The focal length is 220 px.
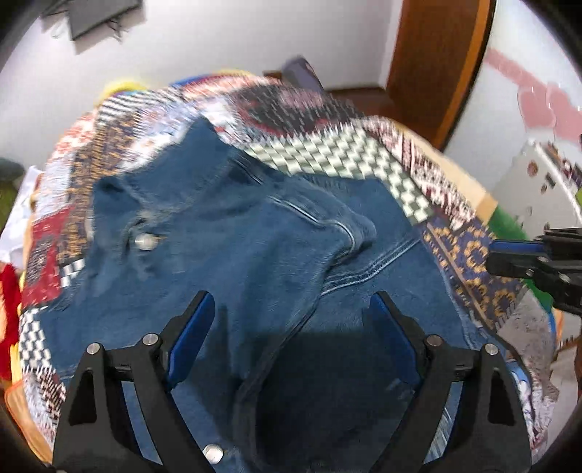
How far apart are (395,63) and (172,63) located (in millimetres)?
1793

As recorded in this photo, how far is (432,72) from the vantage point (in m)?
1.157

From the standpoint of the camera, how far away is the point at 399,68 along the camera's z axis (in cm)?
141.4

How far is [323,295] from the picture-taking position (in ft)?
0.511

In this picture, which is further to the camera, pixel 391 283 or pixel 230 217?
pixel 230 217

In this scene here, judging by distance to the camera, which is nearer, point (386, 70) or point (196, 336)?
point (196, 336)

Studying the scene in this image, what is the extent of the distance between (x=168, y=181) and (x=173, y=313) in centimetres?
13.3

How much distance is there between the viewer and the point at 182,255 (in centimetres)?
19.0

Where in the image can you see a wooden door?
(437, 55)

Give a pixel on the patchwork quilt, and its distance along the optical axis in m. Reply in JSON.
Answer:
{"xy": [327, 153], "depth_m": 0.297}

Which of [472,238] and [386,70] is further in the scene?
[386,70]

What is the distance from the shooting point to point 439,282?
0.565ft

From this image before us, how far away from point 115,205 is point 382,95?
7.621 feet

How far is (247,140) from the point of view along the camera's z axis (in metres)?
0.296

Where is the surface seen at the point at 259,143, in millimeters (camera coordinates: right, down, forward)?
(-45, -131, 299)

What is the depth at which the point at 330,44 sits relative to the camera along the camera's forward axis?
47.50 inches

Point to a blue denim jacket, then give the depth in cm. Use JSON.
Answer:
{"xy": [255, 262], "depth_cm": 17.0}

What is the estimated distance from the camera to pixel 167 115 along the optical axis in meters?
0.368

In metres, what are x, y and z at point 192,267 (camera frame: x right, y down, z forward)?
(-0.090, 0.030, 0.188)

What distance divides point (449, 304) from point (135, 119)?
62.0cm
